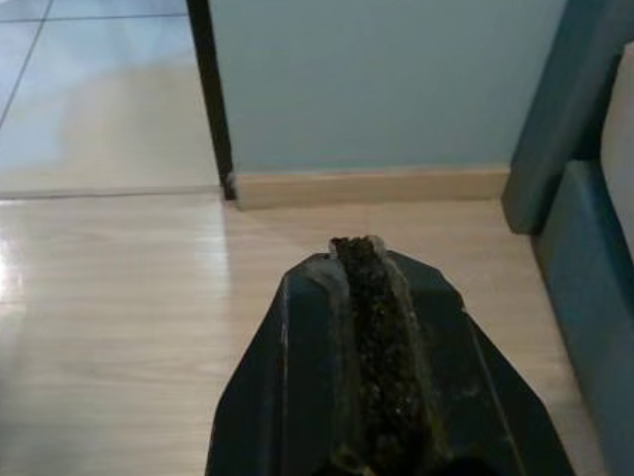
What's the distance to point x=21, y=258 from the camera position? Tell me briefly. Close to 926 mm.
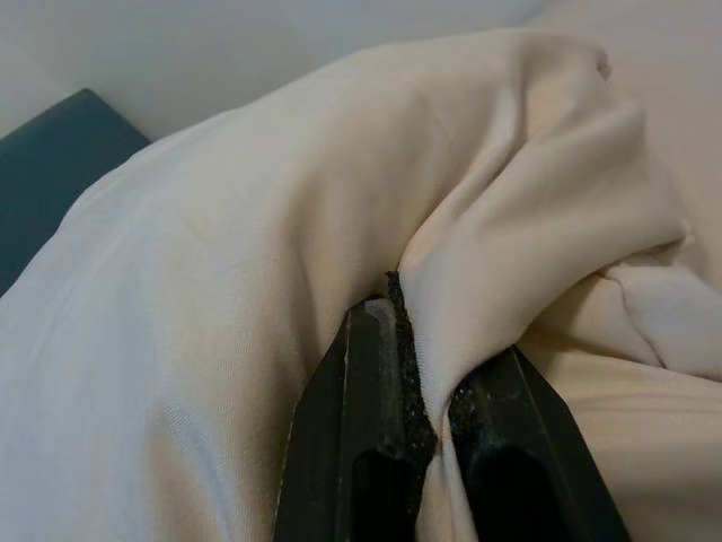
What's the distance to point x=299, y=429 from the camera position? Tell me briefly. Close to 63 mm.
